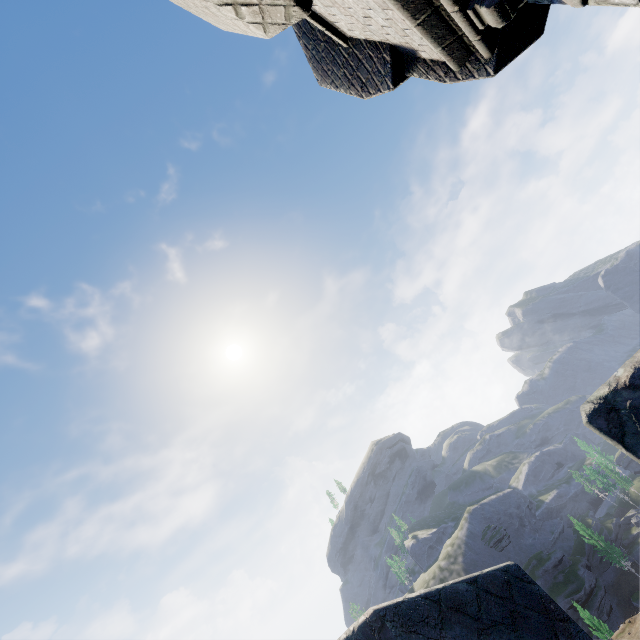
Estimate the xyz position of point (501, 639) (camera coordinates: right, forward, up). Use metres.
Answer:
(1.09, 1.93, -1.92)

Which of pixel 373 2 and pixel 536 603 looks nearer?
pixel 536 603

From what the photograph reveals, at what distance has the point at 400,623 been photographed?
1.82 metres

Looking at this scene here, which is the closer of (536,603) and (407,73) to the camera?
(536,603)

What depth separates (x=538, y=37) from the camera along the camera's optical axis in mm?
3725

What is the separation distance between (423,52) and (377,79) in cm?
81

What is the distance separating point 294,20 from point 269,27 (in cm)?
33

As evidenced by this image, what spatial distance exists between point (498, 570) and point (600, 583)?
110m

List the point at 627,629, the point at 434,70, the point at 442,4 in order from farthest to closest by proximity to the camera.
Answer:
the point at 627,629, the point at 434,70, the point at 442,4

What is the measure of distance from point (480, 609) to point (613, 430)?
6.03 feet

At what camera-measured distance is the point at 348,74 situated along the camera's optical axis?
4938 millimetres

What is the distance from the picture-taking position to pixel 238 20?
11.3ft

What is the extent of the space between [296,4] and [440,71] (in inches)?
77.8

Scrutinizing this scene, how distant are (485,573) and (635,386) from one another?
82.0 inches

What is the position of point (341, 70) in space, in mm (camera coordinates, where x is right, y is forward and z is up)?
(335, 4988, 3889)

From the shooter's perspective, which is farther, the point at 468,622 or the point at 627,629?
the point at 627,629

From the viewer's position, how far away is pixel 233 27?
12.7ft

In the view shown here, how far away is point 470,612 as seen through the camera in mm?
1993

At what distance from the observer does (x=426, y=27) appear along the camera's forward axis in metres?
3.18

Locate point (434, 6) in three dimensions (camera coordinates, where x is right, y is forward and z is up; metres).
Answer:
(1.06, 2.97, 2.91)

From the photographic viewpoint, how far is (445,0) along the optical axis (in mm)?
2764

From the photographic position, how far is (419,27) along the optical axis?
3.17m

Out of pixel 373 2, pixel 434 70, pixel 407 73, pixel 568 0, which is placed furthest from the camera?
pixel 407 73
